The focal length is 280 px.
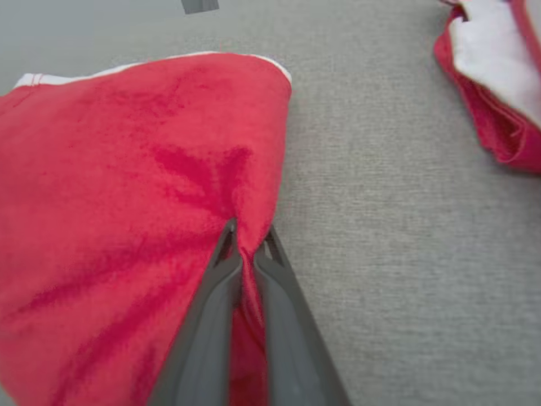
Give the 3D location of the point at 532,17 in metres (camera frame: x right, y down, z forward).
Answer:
(0.127, -0.090, 0.139)

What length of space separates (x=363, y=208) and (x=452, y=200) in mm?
37

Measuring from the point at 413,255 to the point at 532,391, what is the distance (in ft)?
0.175

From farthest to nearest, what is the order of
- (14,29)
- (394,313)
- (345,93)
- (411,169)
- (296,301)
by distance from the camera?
1. (14,29)
2. (345,93)
3. (411,169)
4. (394,313)
5. (296,301)

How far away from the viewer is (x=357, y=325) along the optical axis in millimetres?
105

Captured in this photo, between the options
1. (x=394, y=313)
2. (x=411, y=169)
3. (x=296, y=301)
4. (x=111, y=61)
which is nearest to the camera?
(x=296, y=301)

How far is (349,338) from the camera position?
0.103 metres

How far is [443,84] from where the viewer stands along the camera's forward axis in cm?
16.6

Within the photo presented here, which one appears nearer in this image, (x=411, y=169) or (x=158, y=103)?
(x=158, y=103)

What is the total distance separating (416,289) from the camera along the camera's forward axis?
11.0cm

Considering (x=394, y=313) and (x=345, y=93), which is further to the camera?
(x=345, y=93)

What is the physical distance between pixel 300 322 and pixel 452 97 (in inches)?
6.19

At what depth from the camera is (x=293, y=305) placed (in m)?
0.068

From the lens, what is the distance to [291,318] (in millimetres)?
65

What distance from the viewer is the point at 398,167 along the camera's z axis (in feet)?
0.452

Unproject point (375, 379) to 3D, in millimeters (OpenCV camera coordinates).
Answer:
(35, 59, 96)

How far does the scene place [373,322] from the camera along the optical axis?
10.5cm

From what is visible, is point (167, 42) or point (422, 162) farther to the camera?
point (167, 42)

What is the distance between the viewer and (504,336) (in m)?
0.100

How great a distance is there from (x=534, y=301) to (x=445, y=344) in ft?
0.120

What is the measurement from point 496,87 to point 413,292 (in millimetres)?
102

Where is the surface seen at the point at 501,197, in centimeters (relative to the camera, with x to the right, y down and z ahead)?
(9.8, -0.3, 12.6)

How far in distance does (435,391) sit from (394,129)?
11.4 centimetres
